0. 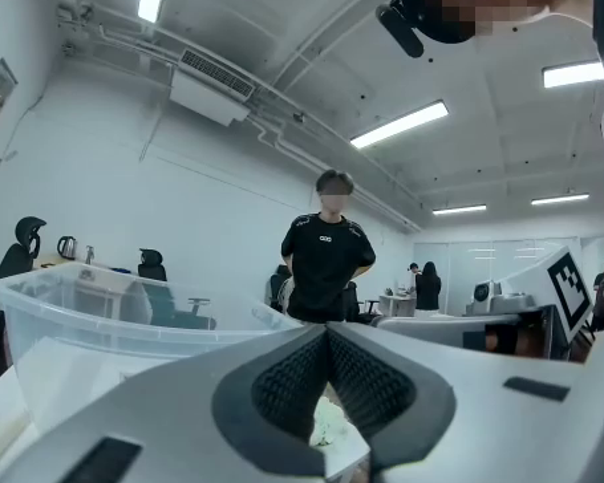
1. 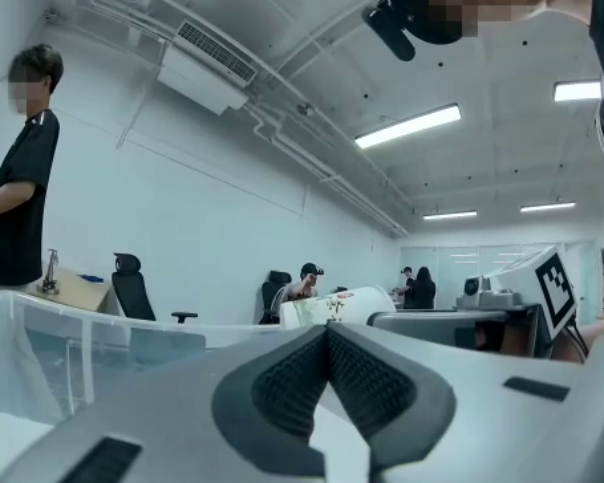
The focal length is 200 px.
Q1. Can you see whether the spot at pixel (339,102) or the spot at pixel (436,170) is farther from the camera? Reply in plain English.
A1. The spot at pixel (436,170) is further away.

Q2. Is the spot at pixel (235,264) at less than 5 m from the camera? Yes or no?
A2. Yes.

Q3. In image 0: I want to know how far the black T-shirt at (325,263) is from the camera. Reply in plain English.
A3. 1.18 m from the camera.

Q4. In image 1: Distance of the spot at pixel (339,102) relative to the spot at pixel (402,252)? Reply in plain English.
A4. The distance is about 4.49 m.

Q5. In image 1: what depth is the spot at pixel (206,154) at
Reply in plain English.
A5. The camera is 2.24 m from the spot at pixel (206,154).

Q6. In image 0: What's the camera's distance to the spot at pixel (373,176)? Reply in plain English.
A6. About 4.05 m.

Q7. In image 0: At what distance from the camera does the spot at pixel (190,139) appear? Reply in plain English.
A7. That's 2.34 m.

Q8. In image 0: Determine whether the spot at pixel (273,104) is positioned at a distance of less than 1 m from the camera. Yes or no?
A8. No.

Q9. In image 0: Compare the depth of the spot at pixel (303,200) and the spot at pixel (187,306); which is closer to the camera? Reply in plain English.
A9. The spot at pixel (187,306), it seems.

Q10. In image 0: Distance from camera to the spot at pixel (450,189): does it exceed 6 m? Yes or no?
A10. No.

